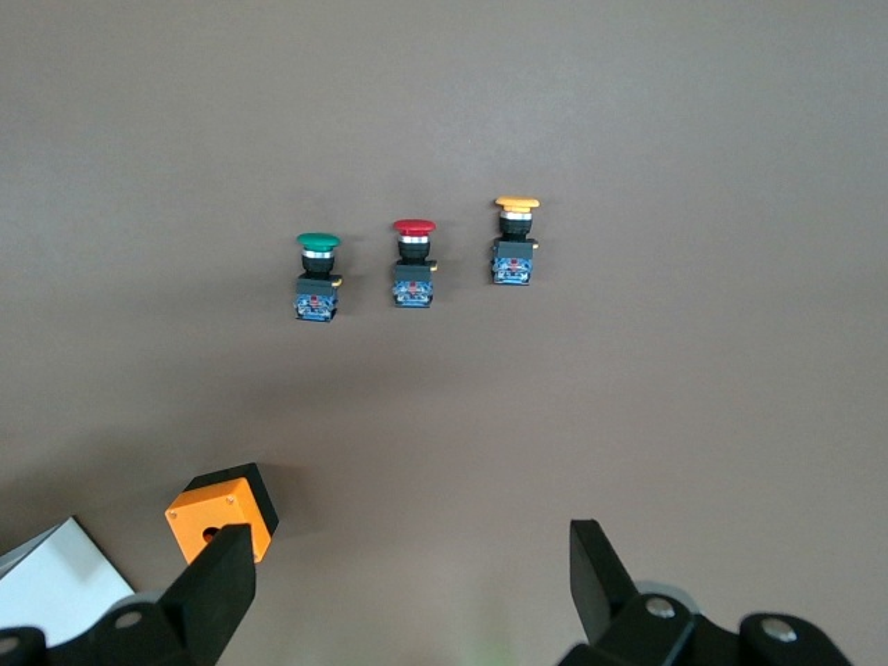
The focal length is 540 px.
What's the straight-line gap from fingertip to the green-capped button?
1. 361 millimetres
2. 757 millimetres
1
